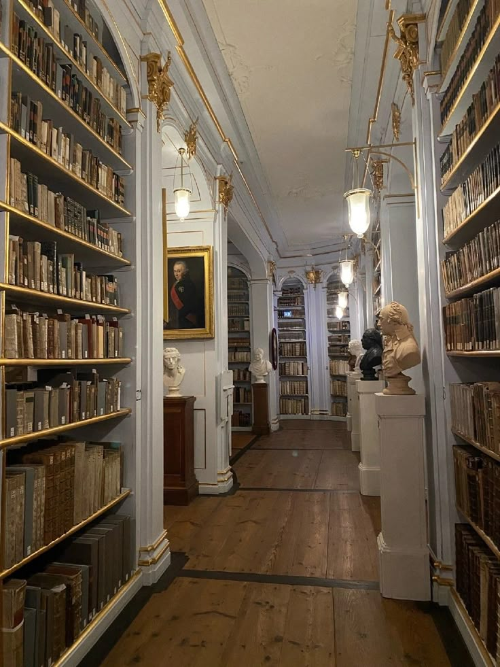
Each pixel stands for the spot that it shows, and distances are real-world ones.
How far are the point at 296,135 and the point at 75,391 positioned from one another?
13.0 ft

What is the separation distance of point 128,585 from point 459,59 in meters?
3.20

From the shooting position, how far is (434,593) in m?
2.44

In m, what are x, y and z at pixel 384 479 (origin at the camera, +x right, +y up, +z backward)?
(0.76, -0.82, -2.58)

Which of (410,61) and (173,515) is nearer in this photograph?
(410,61)

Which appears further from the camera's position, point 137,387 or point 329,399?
point 329,399

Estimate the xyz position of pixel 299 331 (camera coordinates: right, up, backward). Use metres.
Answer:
(1.13, 0.05, -10.30)

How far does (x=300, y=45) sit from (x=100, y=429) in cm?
319

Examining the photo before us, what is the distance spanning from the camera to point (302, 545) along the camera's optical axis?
3223 mm

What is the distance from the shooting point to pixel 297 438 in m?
7.65

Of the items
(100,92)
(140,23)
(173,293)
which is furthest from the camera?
(173,293)

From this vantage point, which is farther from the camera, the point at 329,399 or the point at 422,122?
the point at 329,399

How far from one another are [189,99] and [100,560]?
343 cm

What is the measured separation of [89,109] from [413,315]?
140 inches

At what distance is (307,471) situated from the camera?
17.6 feet

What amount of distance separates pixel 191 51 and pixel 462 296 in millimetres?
2630

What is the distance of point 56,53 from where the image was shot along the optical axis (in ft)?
6.61

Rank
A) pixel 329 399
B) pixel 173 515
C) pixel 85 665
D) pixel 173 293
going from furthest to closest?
1. pixel 329 399
2. pixel 173 293
3. pixel 173 515
4. pixel 85 665

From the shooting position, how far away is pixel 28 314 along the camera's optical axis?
1788 mm

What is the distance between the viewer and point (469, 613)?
2102mm

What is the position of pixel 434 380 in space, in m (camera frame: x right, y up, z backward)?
(1.02, -0.26, -2.51)

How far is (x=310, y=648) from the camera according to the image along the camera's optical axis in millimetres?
2055

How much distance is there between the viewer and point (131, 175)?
9.07 ft
